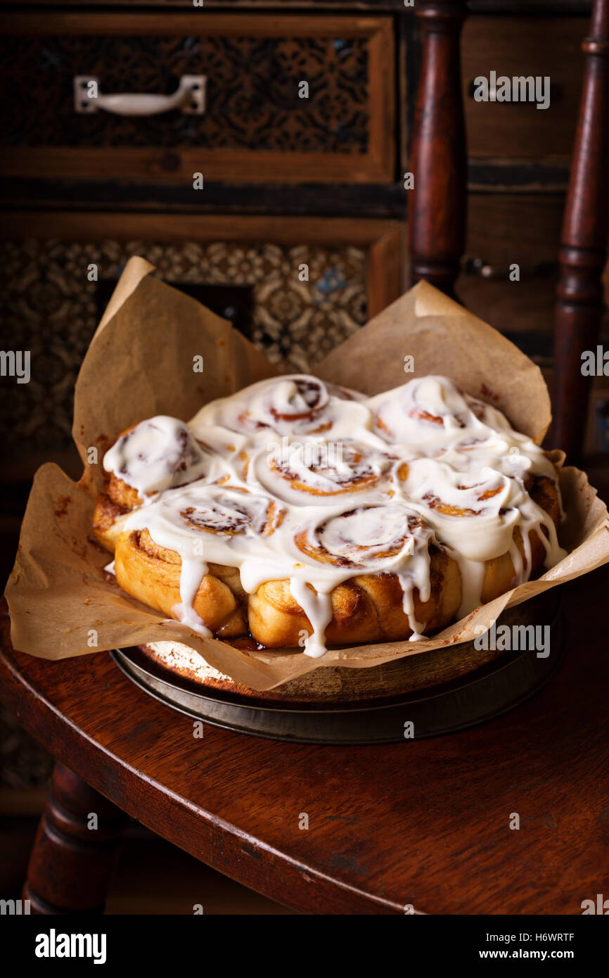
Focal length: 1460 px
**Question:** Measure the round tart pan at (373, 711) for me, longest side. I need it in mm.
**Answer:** 230 mm.

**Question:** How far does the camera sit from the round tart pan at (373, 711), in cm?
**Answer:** 80.3 cm.

